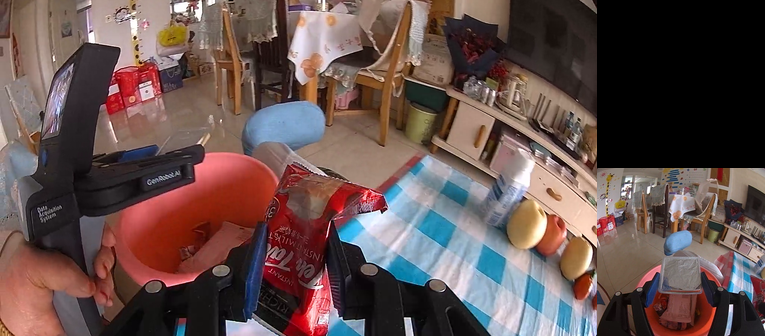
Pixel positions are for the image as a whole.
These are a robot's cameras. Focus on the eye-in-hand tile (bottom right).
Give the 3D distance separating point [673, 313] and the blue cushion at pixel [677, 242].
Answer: 38.2cm
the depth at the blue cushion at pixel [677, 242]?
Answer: 48.2cm
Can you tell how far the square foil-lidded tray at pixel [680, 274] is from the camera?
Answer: 11.5cm
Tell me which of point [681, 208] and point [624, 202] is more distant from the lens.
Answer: point [624, 202]
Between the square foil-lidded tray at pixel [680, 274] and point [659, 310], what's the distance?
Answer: 22.6cm
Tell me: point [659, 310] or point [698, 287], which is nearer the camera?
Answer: point [698, 287]
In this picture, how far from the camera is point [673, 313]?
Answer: 20.0cm
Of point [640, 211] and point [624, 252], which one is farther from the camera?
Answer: point [640, 211]
